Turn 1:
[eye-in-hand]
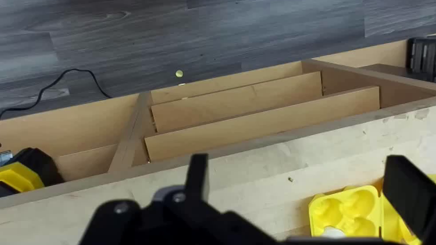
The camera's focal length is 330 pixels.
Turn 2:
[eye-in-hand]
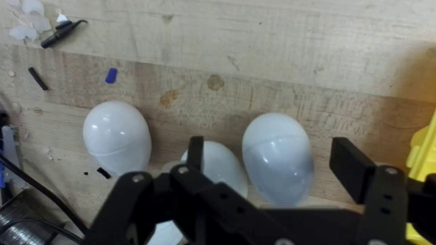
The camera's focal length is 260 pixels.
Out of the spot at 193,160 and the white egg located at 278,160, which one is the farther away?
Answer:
white egg located at 278,160
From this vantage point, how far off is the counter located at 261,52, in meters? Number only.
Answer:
0.18
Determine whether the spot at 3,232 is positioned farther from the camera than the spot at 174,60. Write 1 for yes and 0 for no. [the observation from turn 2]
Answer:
1
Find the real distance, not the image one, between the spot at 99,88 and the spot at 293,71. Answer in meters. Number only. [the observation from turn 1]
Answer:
0.75
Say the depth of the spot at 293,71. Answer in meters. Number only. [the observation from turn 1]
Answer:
1.23
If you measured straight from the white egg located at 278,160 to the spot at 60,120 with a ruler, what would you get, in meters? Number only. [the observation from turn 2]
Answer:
0.19
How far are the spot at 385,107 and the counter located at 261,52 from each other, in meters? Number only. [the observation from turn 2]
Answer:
0.09
